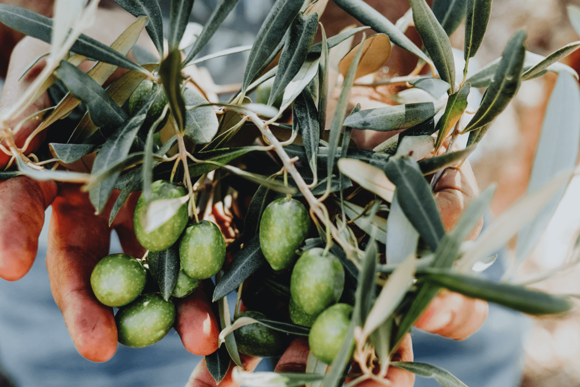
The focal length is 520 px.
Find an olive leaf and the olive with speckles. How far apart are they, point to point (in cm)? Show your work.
Olive leaf: pixel (553, 154), depth ≈ 17.6 cm
Olive with speckles: pixel (316, 281), depth ≈ 20.3 cm
Gap across the image ≈ 9.2 cm
Depth gap = 20.3 − 17.6 = 2.7 cm
Straight-line distance = √(gap across the image² + depth gap²) = √(9.2² + 2.7²) = 9.6 cm
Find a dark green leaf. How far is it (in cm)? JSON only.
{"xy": [501, 293], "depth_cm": 14.6}
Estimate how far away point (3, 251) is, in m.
0.231
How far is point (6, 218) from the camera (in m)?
0.240
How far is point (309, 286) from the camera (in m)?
0.204
